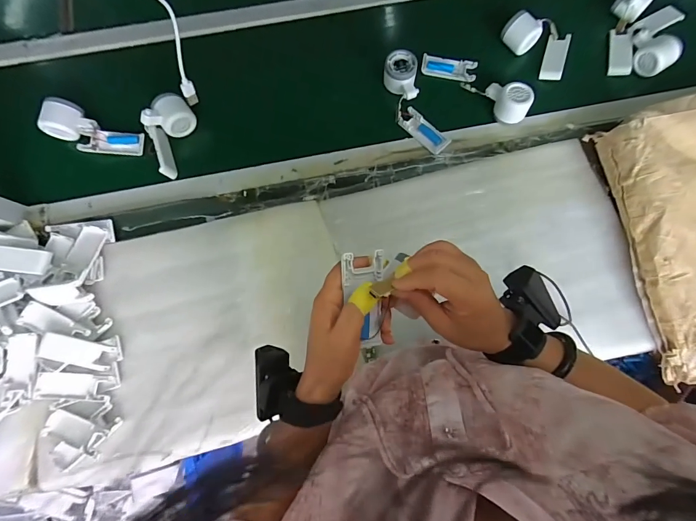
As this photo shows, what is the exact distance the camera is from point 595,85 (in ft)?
2.416

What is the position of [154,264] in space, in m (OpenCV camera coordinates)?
(-0.317, 0.006, 0.608)

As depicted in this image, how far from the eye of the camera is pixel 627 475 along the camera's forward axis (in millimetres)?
206

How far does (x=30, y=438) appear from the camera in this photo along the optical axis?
56.6cm

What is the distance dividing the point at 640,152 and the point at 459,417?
1.775 ft

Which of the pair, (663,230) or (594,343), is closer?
(663,230)

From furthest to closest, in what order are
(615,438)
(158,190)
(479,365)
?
(158,190) > (479,365) > (615,438)

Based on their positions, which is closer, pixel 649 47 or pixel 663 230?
pixel 663 230

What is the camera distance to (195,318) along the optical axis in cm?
60.6

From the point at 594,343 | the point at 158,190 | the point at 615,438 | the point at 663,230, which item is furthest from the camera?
the point at 158,190

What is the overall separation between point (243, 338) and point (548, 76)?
73.5 centimetres

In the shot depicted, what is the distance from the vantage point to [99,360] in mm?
575

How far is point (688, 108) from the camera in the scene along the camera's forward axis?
0.570 m

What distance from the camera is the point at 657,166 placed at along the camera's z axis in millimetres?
534

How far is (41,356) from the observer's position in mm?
566

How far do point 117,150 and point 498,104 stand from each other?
0.688 metres

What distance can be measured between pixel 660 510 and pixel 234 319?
0.553 metres

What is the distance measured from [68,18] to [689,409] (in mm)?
1144

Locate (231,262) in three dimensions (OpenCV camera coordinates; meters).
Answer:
(-0.195, 0.004, 0.611)

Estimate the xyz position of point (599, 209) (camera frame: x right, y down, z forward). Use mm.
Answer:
(426, -87, 580)

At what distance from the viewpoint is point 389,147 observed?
2.123 ft

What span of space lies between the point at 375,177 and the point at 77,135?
21.00 inches

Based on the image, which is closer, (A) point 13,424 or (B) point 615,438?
(B) point 615,438
